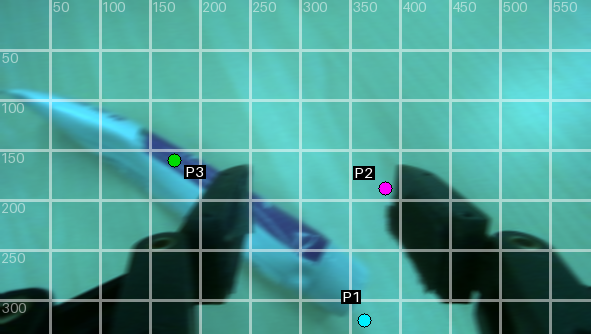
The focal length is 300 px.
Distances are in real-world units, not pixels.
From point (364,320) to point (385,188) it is 73mm.
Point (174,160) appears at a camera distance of 147mm.
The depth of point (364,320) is 153mm.
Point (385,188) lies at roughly 180mm from the camera.
